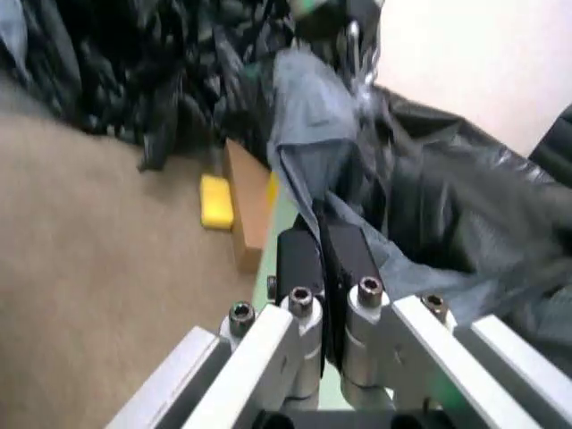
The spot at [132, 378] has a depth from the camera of 29.3 centimeters.
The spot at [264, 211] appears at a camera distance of 52.1 centimeters.
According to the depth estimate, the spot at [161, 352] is 32.1 centimeters from the camera.
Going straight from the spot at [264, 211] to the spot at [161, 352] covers 25.5 centimeters.
